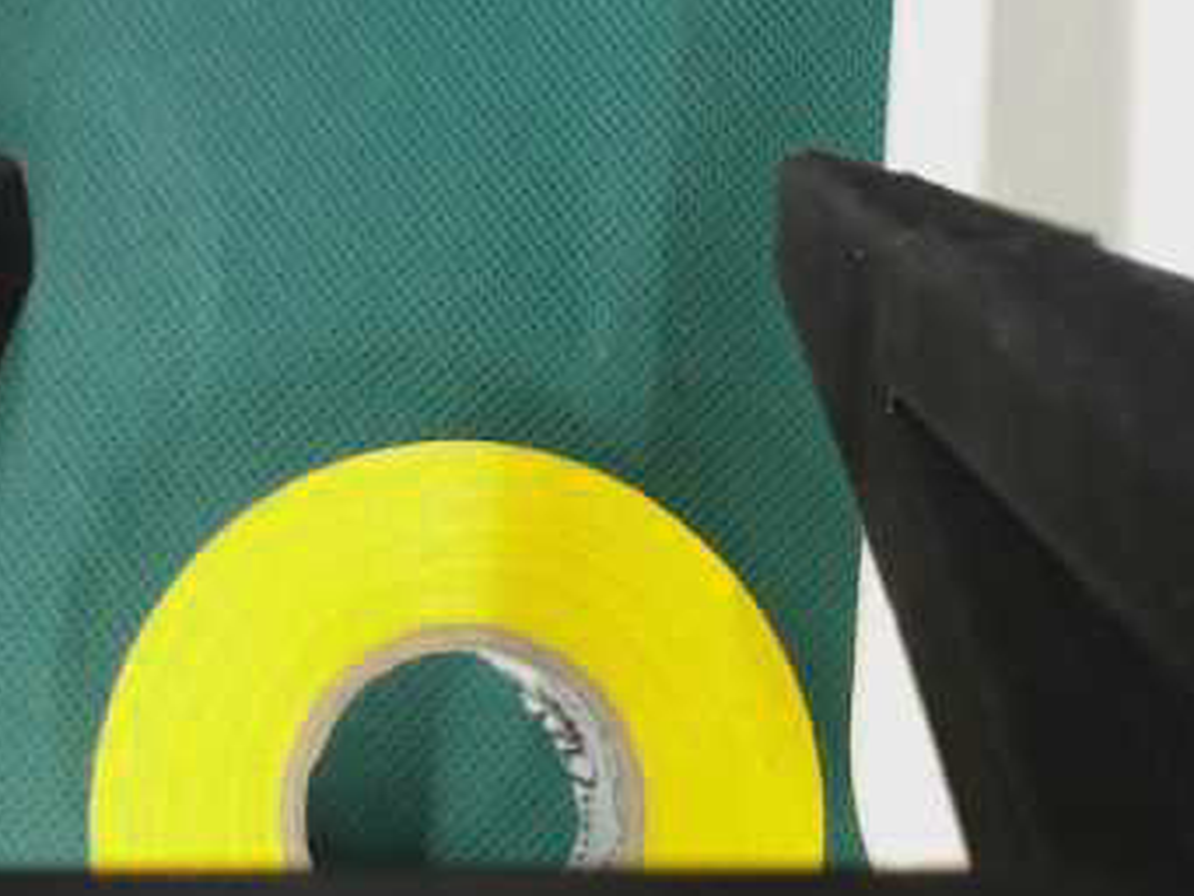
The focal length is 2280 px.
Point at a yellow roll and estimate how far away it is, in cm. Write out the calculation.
Pixel: (456, 544)
Opposite edges: (126, 657), (784, 653)
Size in the image = sqrt((784 - 126)**2 + (657 - 653)**2) = 658 px
True size ~ 6.6 cm
Distance = focal length * true size / size in the image = 2280 * 6.6 / 658 = 22.9 cm
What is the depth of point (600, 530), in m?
0.233
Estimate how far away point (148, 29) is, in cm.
26.0
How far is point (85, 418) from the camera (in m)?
0.249
